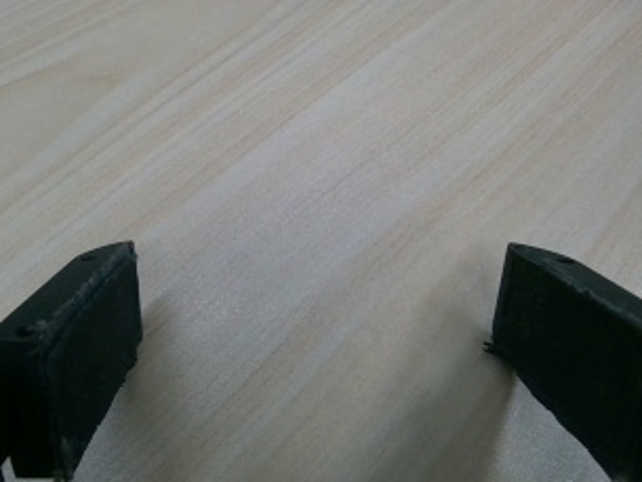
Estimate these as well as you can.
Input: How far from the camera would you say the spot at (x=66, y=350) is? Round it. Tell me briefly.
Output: About 0.06 m.
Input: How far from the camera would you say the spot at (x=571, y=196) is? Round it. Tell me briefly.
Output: About 0.14 m.
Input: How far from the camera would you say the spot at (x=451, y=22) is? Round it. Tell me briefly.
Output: About 0.16 m.
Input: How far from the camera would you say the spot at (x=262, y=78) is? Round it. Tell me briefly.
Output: About 0.15 m.
